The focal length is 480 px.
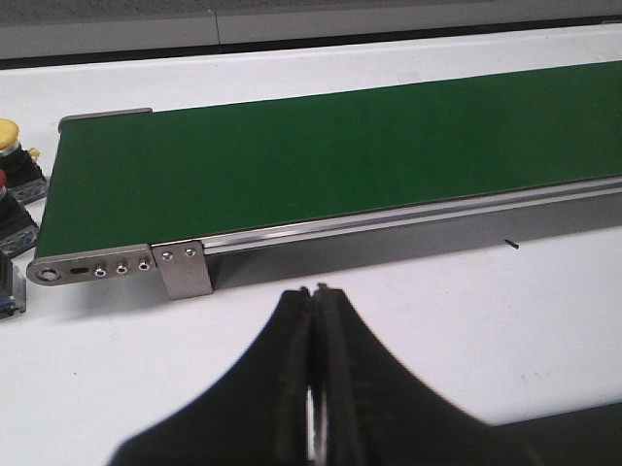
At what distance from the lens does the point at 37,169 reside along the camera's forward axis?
0.436m

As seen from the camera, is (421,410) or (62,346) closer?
(421,410)

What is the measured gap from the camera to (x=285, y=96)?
56.1 cm

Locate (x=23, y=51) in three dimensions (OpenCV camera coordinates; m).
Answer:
(-0.345, -0.192, 0.576)

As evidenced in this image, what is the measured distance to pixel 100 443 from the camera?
311 millimetres

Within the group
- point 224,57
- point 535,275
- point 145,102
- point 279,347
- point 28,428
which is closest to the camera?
point 279,347

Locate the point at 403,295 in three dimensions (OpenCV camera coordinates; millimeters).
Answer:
(75, 68, 388)

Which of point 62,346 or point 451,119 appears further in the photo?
point 451,119

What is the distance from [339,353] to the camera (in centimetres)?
8.6

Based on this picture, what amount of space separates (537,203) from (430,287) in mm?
109

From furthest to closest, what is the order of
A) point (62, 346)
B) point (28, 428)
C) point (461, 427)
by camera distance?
point (62, 346) > point (28, 428) > point (461, 427)

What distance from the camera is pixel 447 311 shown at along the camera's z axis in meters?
0.379

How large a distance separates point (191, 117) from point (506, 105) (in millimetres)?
286

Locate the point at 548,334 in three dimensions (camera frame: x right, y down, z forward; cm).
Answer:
(18.1, 9.4, 36.8)

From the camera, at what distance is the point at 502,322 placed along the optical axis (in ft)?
1.224

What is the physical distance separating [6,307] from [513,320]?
0.385 metres

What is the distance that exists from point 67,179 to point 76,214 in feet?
0.133

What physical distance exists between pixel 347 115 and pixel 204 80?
0.755 ft

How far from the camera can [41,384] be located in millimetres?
334

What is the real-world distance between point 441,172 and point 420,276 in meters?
0.089

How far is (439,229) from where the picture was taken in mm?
433

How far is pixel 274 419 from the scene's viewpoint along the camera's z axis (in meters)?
0.065

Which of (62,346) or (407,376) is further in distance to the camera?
(62,346)
